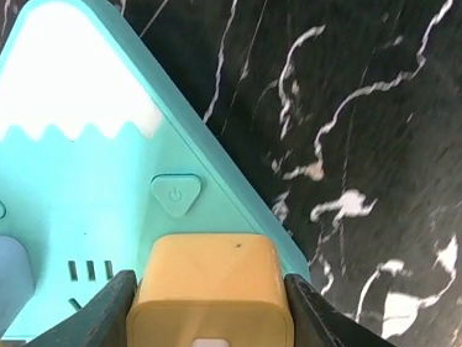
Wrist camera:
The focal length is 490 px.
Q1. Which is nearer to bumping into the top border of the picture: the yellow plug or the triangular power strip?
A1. The triangular power strip

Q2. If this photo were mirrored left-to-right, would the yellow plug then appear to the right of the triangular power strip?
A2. No

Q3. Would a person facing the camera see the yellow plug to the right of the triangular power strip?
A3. No

